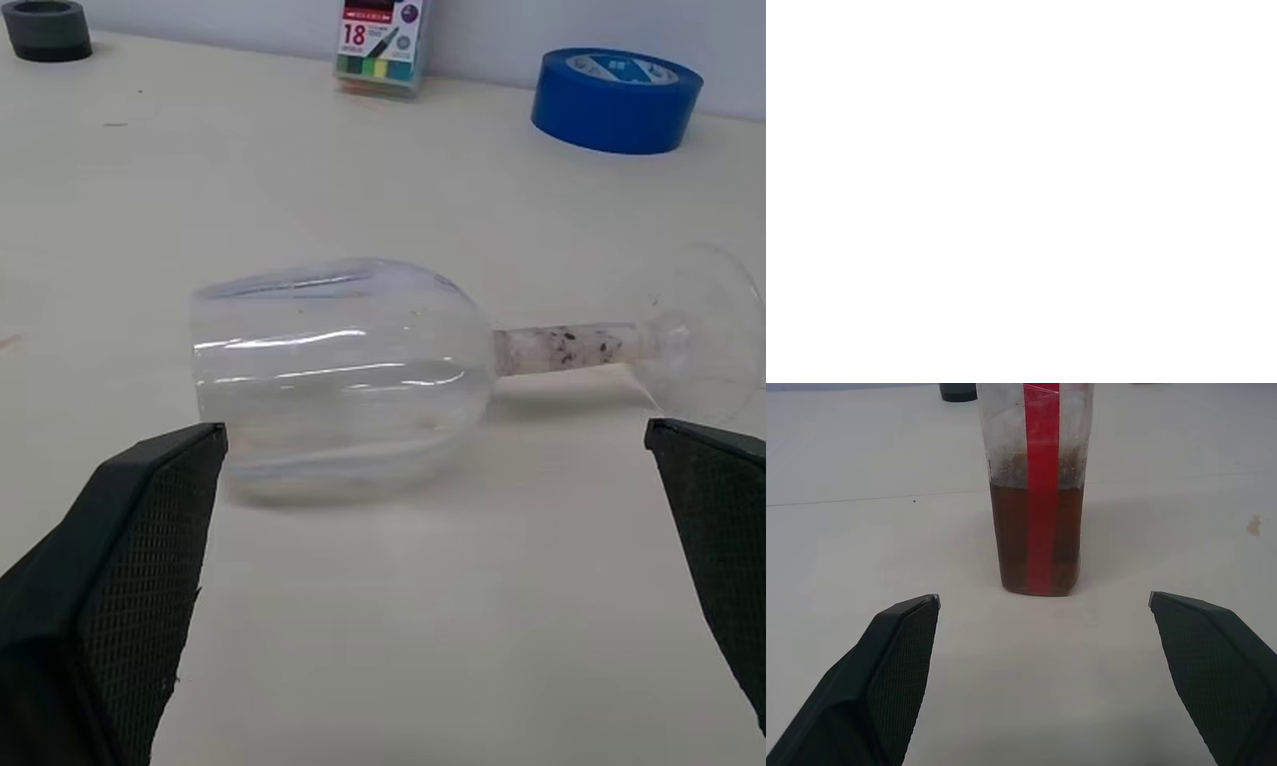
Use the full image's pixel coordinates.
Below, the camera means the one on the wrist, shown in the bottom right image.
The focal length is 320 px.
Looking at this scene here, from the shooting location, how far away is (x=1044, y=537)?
16.1cm

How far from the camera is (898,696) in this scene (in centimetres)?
6.7

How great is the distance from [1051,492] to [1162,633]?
0.274 ft

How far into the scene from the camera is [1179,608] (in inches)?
3.38

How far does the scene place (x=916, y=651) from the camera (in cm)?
7.9

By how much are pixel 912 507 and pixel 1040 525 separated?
5.72 inches

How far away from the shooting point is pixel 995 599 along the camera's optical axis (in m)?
0.185

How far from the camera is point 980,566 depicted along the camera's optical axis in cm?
20.4

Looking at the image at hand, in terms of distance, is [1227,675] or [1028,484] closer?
[1227,675]

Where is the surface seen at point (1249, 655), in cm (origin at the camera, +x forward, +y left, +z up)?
(6.3, -4.6, -1.6)

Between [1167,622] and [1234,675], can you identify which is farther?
[1167,622]

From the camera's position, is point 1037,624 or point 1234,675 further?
point 1037,624

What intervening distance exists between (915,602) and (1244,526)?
233 millimetres

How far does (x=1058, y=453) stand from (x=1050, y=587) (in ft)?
0.238

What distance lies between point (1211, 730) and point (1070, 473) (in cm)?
11.2

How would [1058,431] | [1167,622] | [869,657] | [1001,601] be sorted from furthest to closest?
[1001,601] → [1058,431] → [1167,622] → [869,657]

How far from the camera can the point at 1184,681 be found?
8.2 cm

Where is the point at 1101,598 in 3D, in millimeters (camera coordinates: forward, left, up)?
(182, -45, -13)

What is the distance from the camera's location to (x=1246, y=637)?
67 millimetres

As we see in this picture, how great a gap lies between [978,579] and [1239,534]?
18.2cm

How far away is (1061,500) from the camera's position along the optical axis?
5.94 inches

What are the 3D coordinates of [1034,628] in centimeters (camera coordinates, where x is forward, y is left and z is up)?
(16.8, -0.6, -2.8)

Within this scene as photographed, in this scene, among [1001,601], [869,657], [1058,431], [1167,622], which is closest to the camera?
[869,657]
